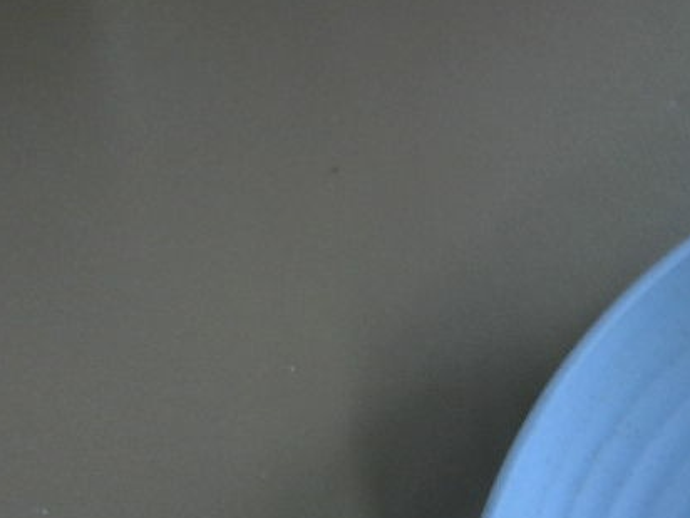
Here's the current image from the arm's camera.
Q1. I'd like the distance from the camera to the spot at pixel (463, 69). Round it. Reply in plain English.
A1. Roughly 18 centimeters from the viewpoint.

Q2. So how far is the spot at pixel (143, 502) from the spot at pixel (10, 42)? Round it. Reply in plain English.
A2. 11 centimeters

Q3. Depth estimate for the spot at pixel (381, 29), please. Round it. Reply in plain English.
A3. It's about 19 centimeters away.

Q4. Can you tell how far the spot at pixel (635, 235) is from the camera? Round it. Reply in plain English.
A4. The depth is 18 centimeters.

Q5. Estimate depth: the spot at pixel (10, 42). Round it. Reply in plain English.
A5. Somewhere near 19 centimeters.

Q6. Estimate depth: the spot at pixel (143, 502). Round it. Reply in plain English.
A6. The depth is 17 centimeters.

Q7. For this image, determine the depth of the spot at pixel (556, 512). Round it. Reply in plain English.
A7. Roughly 15 centimeters.

